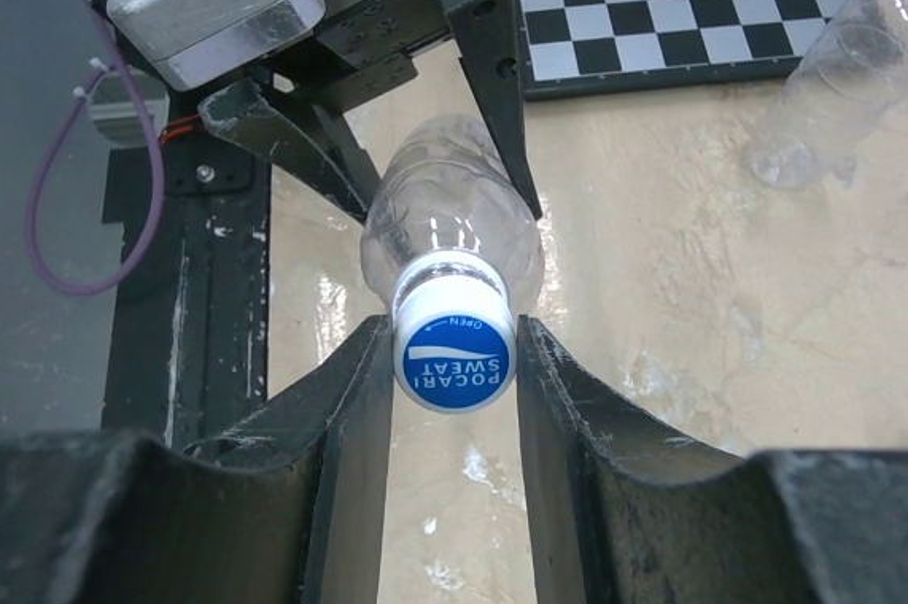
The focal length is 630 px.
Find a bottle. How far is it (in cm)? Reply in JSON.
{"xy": [892, 30], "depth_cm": 33.8}
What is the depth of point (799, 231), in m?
0.472
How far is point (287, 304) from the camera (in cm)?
45.8
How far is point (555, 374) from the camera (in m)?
0.104
